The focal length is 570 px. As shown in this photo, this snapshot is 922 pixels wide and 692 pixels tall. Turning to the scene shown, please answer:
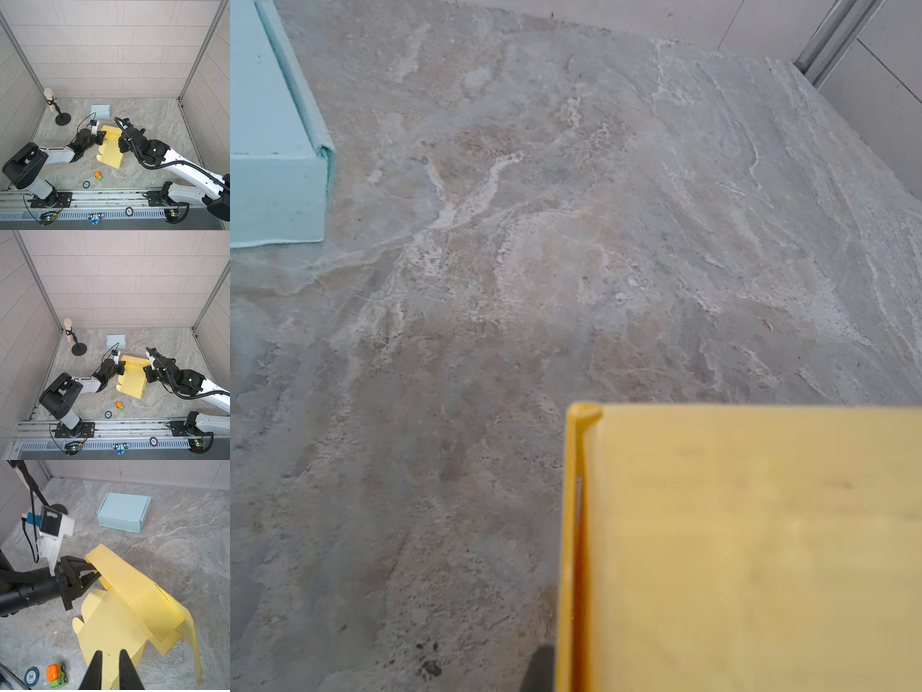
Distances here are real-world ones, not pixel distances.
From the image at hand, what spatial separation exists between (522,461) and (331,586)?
0.080 metres

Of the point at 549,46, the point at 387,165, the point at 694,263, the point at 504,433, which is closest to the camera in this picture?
the point at 504,433

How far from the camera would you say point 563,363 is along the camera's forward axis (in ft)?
0.880

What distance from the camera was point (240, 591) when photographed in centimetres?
16.9

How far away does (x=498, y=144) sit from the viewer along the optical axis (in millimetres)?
345

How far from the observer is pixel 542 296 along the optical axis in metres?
0.287

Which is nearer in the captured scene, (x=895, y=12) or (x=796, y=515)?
(x=796, y=515)

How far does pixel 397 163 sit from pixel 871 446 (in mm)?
285

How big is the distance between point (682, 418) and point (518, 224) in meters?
0.258

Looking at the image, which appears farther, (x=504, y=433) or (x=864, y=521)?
(x=504, y=433)

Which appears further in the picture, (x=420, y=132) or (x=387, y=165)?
(x=420, y=132)

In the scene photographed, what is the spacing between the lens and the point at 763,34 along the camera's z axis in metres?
0.642

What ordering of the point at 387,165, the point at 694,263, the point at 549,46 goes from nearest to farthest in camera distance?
the point at 387,165, the point at 694,263, the point at 549,46

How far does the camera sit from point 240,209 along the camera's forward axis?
0.725 ft

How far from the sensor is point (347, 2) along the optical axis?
14.36 inches

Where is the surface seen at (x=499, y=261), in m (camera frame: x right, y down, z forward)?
(-0.039, -0.039, 0.289)

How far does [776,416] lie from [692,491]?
0.014m

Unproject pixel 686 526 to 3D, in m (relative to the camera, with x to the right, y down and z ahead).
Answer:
(0.012, 0.018, 0.059)

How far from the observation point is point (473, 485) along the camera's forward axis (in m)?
0.217

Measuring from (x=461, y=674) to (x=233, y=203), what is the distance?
180 mm

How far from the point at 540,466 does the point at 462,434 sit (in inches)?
1.34

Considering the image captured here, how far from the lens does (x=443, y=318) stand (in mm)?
255

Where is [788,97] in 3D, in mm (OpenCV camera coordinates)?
(223, -244, 597)
